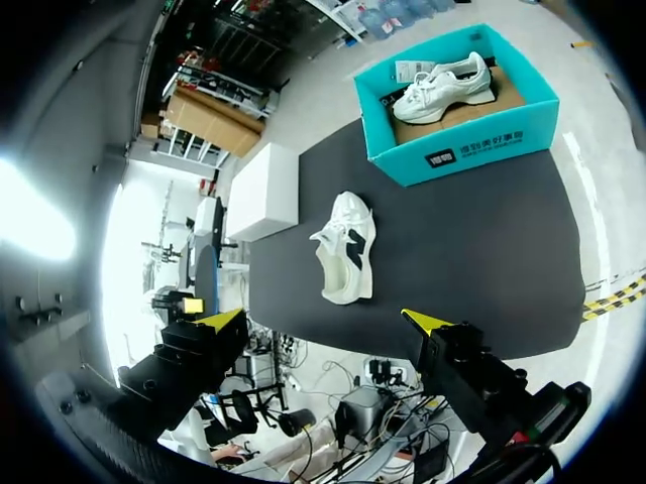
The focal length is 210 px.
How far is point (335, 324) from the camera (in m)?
0.58
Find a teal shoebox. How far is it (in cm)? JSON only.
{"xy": [464, 151], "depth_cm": 31.3}
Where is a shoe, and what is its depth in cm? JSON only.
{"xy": [345, 247], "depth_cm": 48.7}
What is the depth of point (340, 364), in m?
1.43
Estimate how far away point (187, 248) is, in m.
2.51
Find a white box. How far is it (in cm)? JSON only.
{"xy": [264, 193], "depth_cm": 68.9}
